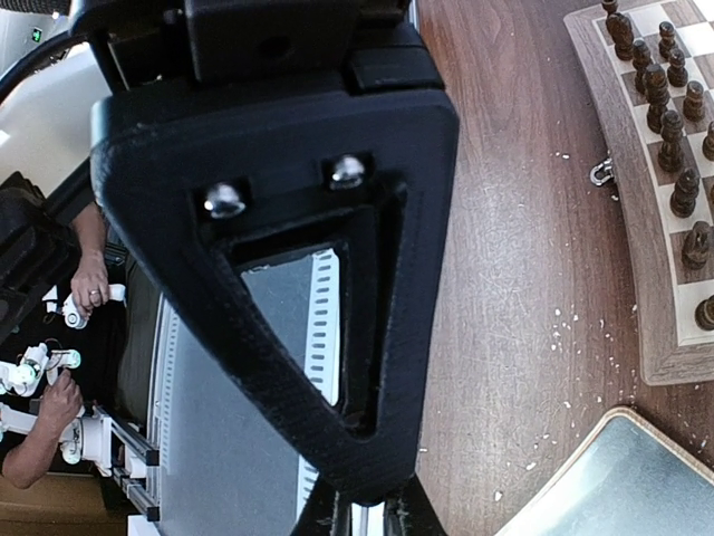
- whats closer to the camera the point at (608, 122) or the point at (31, 270)
- the point at (31, 270)
- The point at (425, 455) and the point at (530, 427): which one is nearer to the camera?
- the point at (530, 427)
- Check whether the distance from the camera to the point at (498, 370) exceeds 100 mm. Write 1 for yes and 0 for no.
- 1
- Which is nearer to us in this shot, the point at (270, 439) or the point at (464, 156)?
- the point at (464, 156)
